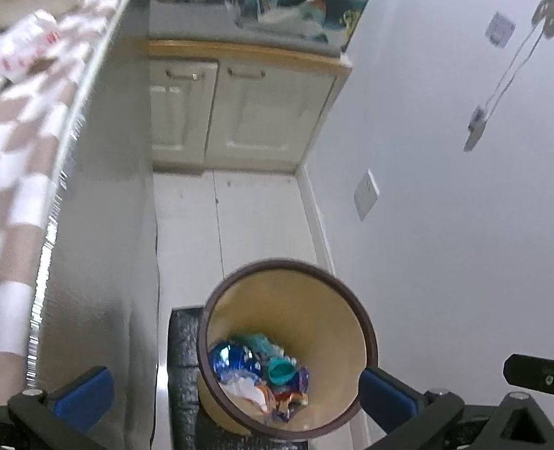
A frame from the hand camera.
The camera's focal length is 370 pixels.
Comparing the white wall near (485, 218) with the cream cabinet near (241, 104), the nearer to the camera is the white wall.
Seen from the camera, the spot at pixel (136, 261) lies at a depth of 60.4cm.
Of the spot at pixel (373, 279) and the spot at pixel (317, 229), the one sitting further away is the spot at pixel (317, 229).
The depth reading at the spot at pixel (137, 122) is 63.8cm.
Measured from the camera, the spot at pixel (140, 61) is 66.5cm away.
